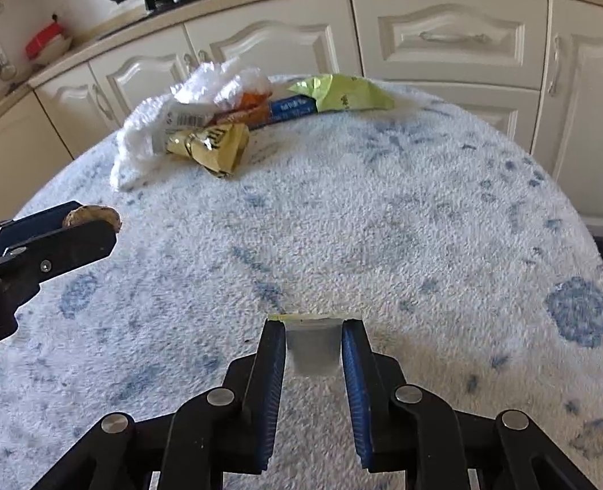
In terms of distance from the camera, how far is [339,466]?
0.115 m

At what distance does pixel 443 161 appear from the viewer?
8.51 inches

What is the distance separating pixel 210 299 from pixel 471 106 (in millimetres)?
711

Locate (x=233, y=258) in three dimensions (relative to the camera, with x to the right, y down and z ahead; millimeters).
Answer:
(-39, 8, 200)

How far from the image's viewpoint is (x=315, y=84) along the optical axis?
273 millimetres

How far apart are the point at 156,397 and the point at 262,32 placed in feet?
2.415

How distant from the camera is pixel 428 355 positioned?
0.448 ft

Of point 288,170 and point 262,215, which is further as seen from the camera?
point 288,170

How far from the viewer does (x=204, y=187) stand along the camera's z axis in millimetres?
256

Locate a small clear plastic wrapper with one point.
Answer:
(314, 343)

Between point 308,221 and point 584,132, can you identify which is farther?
point 584,132

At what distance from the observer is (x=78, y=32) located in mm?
1300

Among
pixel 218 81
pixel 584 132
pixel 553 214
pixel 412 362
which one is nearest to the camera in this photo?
pixel 412 362

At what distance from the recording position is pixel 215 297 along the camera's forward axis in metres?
0.184

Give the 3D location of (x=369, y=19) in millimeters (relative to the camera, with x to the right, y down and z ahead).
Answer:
(131, -441, 580)

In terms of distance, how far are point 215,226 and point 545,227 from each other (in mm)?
201

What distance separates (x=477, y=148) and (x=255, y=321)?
186mm

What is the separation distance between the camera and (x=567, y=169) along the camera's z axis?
675 mm
